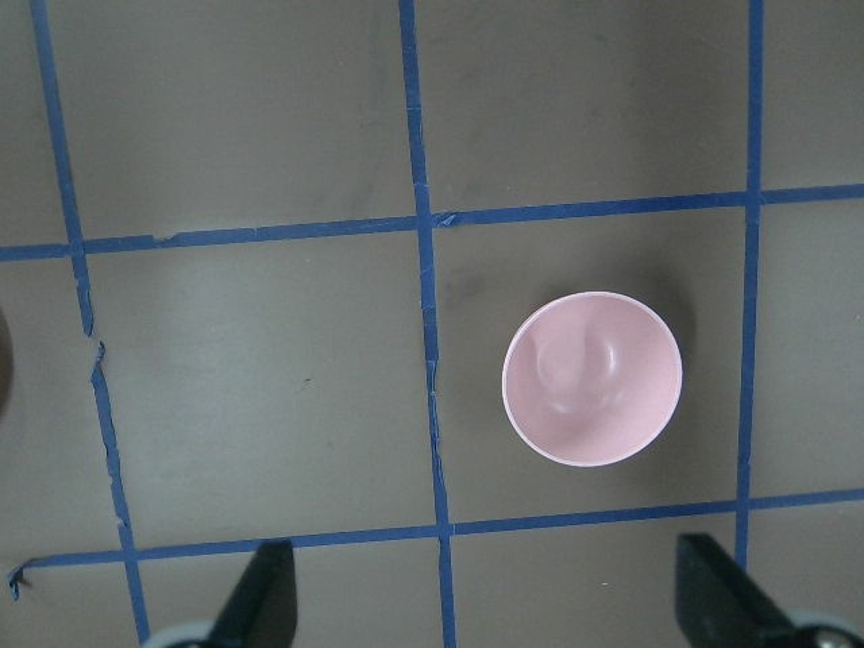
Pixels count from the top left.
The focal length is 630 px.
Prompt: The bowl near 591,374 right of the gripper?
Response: yes

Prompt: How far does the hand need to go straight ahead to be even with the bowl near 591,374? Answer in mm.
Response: 305 millimeters

